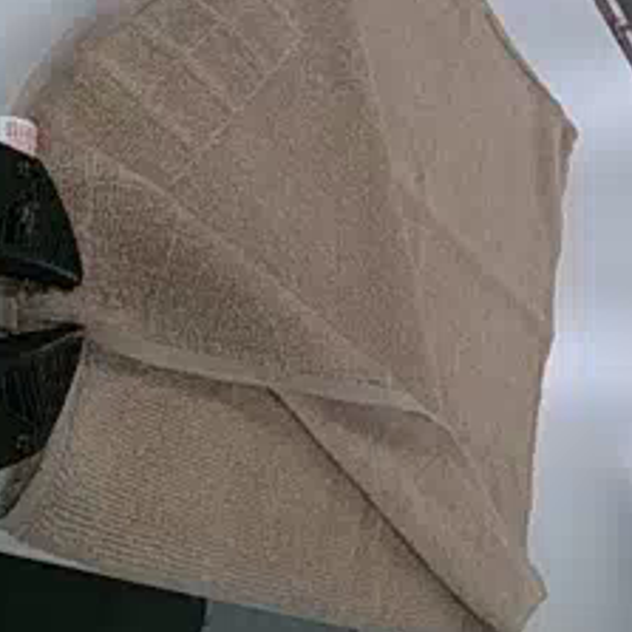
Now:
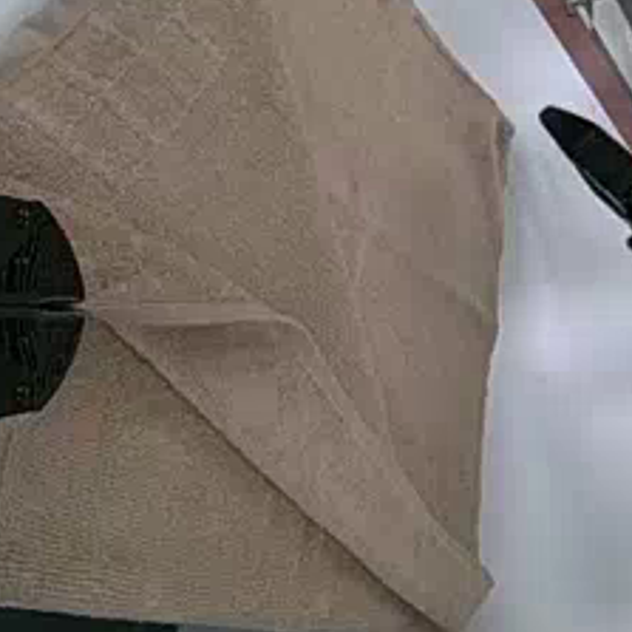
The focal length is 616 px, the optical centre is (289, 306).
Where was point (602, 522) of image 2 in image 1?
out of view
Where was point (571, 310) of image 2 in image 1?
[624, 326]
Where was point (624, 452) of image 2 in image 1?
out of view
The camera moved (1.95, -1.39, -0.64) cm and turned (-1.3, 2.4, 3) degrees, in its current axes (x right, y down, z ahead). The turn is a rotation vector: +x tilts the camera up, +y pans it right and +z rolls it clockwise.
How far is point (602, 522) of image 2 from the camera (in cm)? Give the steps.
Match in image 1: out of view, so can't triangulate
Depth ≈ 62.5 cm
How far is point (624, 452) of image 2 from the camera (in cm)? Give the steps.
Match in image 1: out of view, so can't triangulate
Depth ≈ 69.0 cm
